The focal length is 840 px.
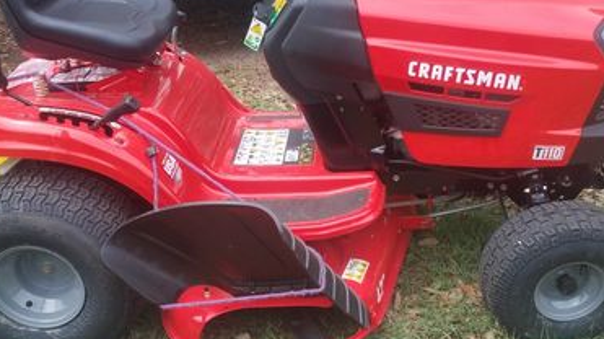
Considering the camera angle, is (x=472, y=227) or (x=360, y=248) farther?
(x=472, y=227)

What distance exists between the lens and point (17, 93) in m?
2.79

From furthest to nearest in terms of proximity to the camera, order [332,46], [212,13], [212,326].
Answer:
[212,13] > [212,326] > [332,46]

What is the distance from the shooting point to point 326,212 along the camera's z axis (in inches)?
108

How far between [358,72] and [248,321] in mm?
1026

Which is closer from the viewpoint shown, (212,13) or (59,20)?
(59,20)

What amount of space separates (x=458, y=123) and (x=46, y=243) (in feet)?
4.35

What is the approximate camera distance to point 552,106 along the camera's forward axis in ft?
8.25

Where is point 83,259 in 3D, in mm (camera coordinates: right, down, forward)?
(-674, 279, 2634)

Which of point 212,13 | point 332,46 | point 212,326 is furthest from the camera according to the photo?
point 212,13

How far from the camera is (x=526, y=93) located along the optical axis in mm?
2495

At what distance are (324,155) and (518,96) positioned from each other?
0.67 metres

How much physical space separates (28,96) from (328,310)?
4.10ft

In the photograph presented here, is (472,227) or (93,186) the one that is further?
(472,227)

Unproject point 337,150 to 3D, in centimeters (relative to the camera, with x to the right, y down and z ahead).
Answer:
(12, -6, 278)

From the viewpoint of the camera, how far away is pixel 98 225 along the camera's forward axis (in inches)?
103

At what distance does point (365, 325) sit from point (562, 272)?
66 centimetres

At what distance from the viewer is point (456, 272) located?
3.16 m

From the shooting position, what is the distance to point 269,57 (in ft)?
8.40

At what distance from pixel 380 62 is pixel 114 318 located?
119 cm

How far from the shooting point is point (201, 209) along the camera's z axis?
233 centimetres

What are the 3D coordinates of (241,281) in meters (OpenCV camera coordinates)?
(-0.19, 0.35, 2.63)

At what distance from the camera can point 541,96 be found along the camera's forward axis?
98.5 inches
